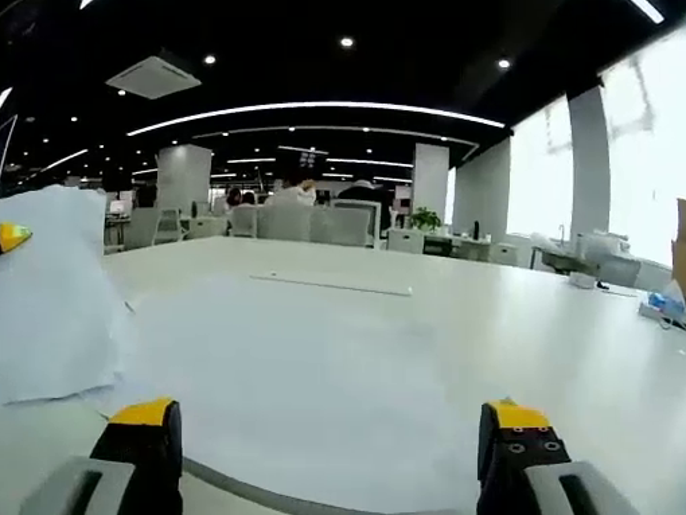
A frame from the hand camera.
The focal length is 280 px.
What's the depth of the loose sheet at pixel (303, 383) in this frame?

18 centimeters

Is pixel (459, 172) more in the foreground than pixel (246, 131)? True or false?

false

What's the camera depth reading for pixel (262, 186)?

529 centimeters

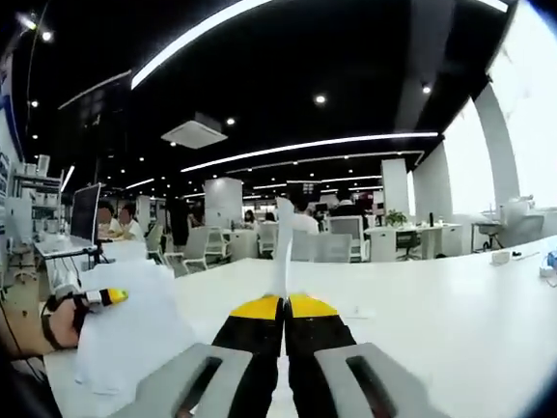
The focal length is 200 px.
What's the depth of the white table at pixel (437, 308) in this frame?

36 centimeters

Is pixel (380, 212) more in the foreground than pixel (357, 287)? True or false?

false

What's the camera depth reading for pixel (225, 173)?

527 centimeters

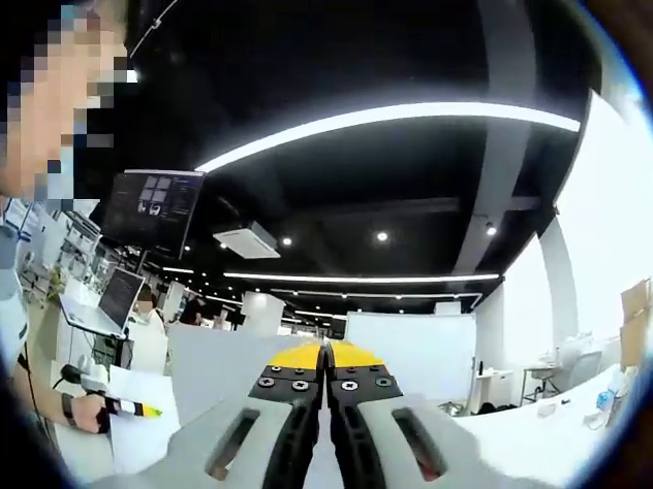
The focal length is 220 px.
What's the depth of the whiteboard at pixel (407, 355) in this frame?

120 centimeters

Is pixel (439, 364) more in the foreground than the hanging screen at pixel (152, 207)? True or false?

false

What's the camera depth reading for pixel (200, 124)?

199 centimeters

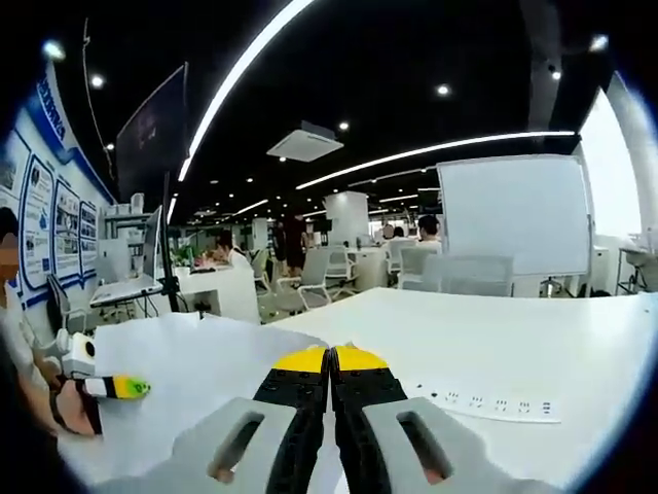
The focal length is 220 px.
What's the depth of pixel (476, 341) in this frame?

38 centimeters

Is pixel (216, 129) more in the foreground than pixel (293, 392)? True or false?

false

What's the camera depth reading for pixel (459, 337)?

43 centimeters

